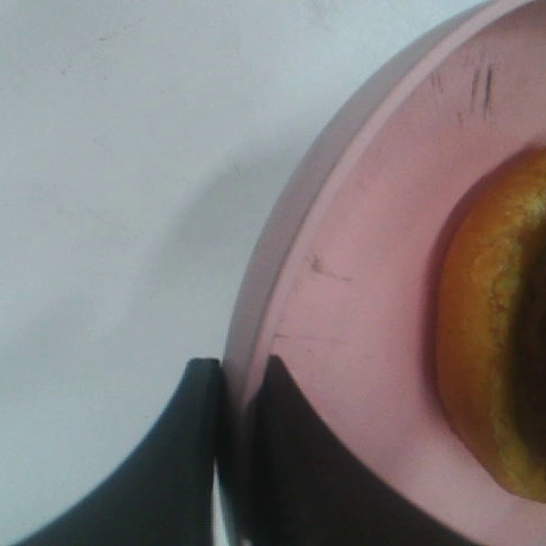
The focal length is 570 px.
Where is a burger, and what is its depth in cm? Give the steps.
Position in the image: (505, 330)
Endpoints: (515, 160), (515, 494)
Size in the image = 494 - 160 = 334 px
True size ≈ 8.0 cm
Depth = focal length × true size / size in the image = 570 × 8.0 / 334 = 13.7 cm
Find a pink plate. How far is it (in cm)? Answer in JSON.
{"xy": [346, 295], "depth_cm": 12.7}
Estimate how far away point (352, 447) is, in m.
0.133
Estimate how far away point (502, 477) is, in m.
0.134
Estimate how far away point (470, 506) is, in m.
0.149
